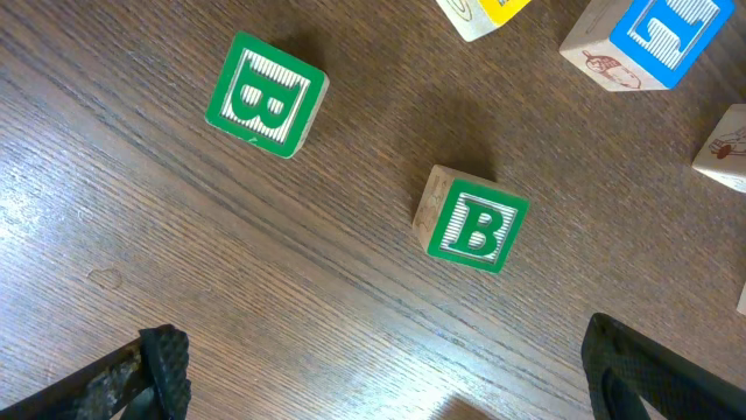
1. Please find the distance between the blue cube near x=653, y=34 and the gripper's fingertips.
13.2 centimeters.
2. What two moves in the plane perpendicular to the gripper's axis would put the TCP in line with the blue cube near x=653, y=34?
9.1 centimeters to the right; 7.0 centimeters up.
